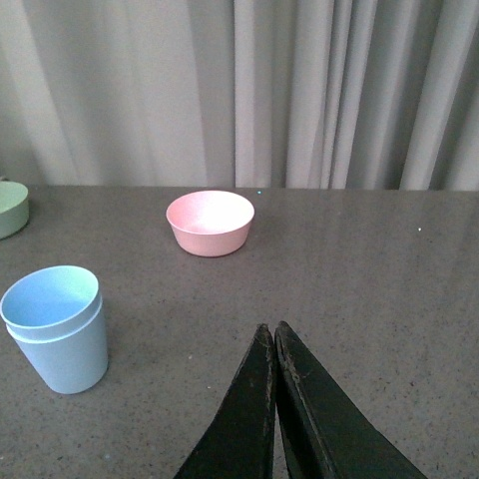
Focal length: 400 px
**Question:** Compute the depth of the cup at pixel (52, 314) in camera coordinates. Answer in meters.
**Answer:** 0.368 meters.

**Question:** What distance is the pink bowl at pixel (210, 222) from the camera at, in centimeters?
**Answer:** 60.9 centimeters.

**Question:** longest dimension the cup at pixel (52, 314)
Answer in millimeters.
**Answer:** 113 millimeters.

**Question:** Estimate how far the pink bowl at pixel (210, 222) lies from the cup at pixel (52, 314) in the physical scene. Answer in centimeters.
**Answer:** 29.1 centimeters.

